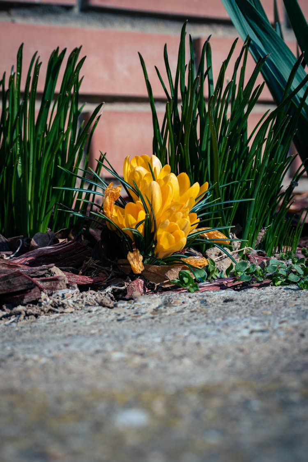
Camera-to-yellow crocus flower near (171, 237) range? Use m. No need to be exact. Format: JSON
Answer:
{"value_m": 0.49}
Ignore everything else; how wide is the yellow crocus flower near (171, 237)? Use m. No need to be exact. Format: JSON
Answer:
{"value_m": 0.02}
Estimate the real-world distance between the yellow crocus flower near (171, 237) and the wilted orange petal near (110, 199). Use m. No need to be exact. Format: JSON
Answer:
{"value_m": 0.06}
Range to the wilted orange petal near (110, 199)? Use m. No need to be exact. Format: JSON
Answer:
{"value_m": 0.51}
